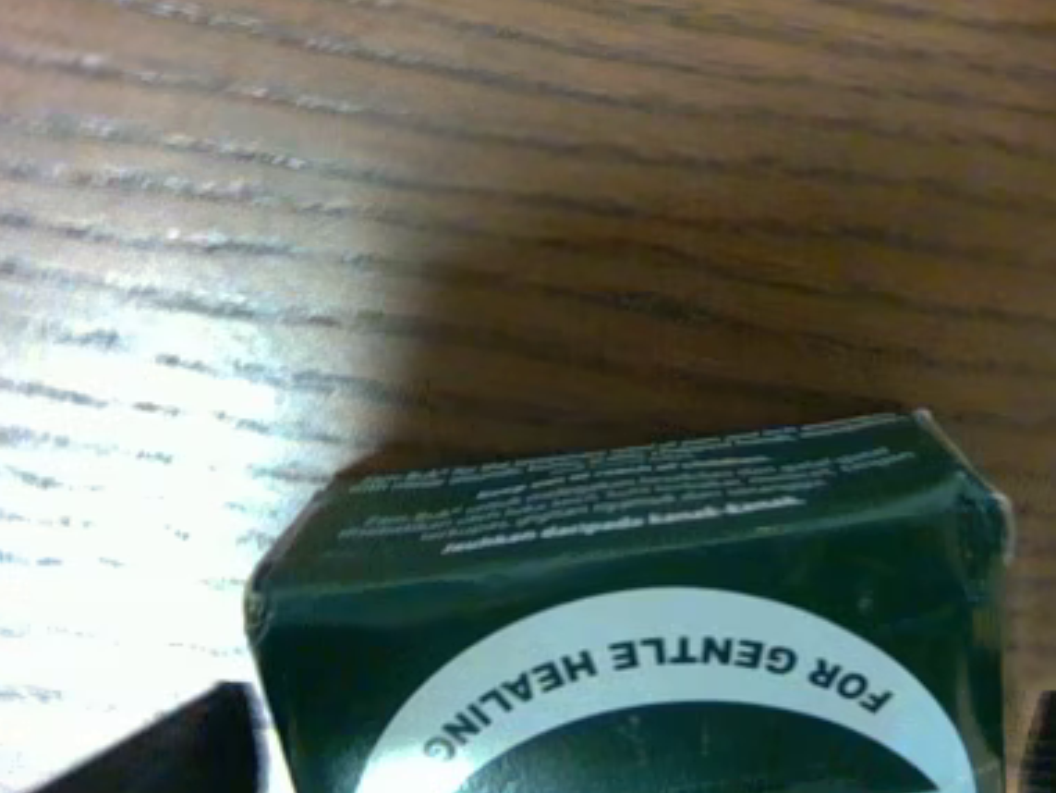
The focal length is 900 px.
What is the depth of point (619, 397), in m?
0.094
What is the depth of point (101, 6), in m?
0.081
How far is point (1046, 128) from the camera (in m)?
0.087
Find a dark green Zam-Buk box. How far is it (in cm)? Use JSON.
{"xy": [630, 658], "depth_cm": 6.9}
